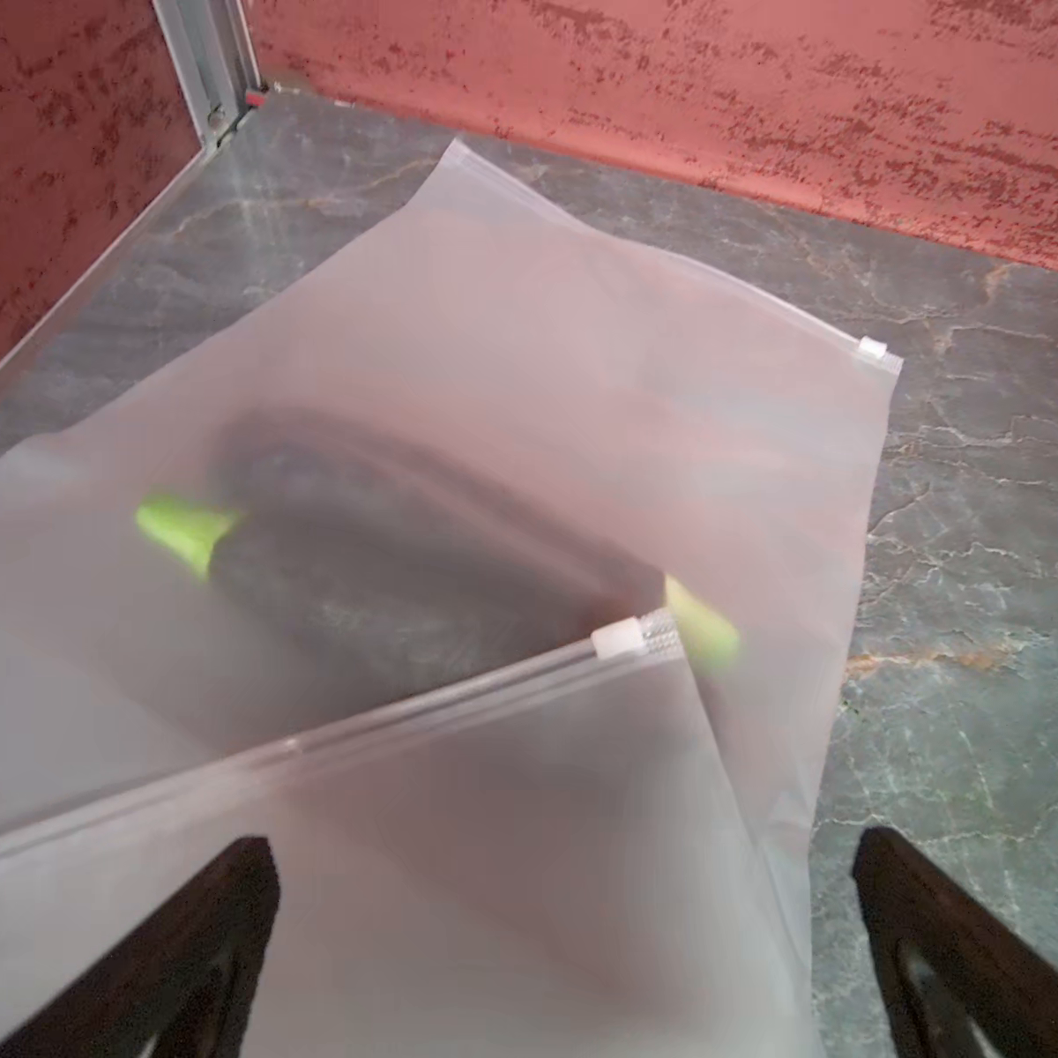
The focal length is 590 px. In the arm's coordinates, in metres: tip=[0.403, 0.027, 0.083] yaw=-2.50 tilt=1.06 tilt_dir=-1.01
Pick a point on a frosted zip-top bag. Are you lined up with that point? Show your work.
Frosted zip-top bag: pixel (548, 366)
Going straight down, the gripper lands at: (526, 893)
Gap right in the image ≈ 0.003 m
Gap up in the image ≈ 0.180 m
Image right, in the arm's axes = (cos(yaw), sin(yaw)) = (cos(-2.50), sin(-2.50)) = (-0.801, -0.598)
Image up, in the arm's axes = (-sin(yaw), cos(yaw)) = (0.598, -0.801)
Move = gap right * image right + gap up * image up = 0.003 * (-0.801, -0.598) + 0.180 * (0.598, -0.801) = (0.105, -0.146) m
New position = tip + move = (0.403, 0.027) + (0.105, -0.146) = (0.508, -0.119) m
Length of the move = sqrt(0.105^2 + (-0.146)^2) = 0.180 m
Lined up (within 0.02 m)? 0.180 >= 0.02, so no
